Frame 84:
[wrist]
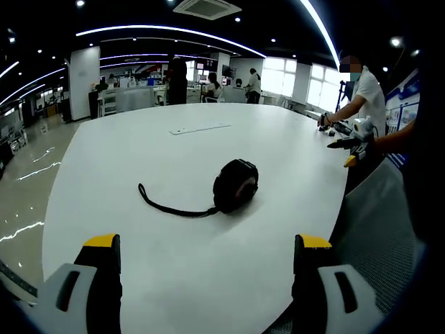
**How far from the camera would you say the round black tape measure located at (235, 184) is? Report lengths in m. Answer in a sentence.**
The camera is 0.236 m from the round black tape measure located at (235, 184).

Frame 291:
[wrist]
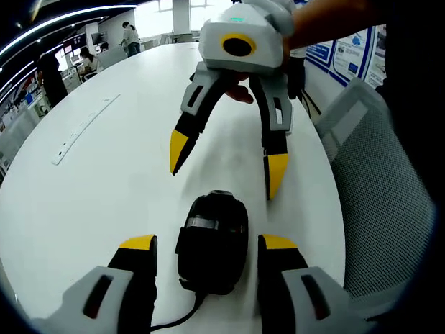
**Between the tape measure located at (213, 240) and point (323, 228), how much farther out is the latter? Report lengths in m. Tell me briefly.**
Close to 0.088 m.

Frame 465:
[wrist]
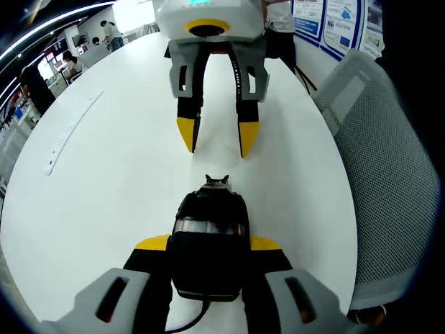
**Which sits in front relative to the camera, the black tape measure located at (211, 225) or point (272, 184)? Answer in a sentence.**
The nearer one is the black tape measure located at (211, 225).

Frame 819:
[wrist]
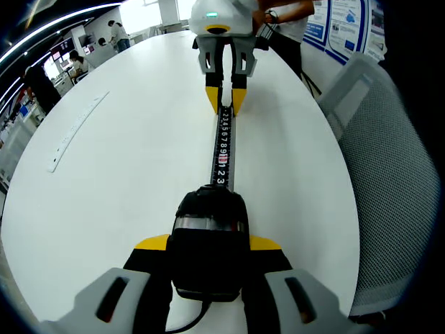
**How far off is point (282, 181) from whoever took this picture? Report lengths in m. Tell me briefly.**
0.177 m.

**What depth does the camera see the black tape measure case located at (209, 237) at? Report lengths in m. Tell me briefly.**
Roughly 0.067 m from the viewpoint.

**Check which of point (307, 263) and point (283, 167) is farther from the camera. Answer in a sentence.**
Point (283, 167) is farther.

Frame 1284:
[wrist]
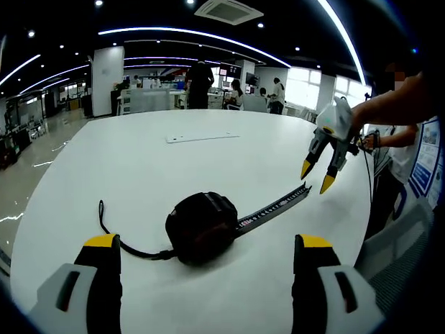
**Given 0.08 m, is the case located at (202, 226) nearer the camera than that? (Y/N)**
N

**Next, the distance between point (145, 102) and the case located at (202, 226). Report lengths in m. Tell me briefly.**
About 1.618 m, straight-line.

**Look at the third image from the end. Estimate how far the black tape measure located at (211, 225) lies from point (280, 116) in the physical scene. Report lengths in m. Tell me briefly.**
Roughly 0.232 m.

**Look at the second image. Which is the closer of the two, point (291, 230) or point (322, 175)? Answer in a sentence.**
Point (291, 230) sits closer.

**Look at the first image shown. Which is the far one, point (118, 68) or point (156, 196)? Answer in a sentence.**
Point (118, 68) is the farther one.

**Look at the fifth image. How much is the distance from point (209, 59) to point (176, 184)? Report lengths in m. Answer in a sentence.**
I'd say 7.301 m.

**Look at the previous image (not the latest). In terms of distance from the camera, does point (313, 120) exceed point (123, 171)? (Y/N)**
Y

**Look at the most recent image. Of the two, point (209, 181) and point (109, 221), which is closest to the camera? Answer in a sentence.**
The closer one is point (109, 221).

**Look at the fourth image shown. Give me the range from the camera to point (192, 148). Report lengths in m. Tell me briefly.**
Looks like 0.201 m.

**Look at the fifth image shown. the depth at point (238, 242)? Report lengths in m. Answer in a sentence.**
It's about 0.202 m away.

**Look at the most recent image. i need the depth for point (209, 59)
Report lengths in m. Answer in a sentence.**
It's about 5.642 m away.

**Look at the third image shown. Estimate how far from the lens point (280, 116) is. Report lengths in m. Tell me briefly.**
Around 0.240 m.

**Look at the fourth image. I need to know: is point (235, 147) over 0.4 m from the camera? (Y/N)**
N

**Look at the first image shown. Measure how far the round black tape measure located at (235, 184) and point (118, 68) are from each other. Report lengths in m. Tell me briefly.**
roughly 7.405 m

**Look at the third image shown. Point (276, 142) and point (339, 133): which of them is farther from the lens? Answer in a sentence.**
Point (339, 133) is the farther one.

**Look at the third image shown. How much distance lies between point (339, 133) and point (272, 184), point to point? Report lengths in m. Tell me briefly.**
Roughly 0.224 m in a straight line.

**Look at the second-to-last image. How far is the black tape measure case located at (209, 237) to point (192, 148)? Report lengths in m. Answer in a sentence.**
It's about 0.149 m.

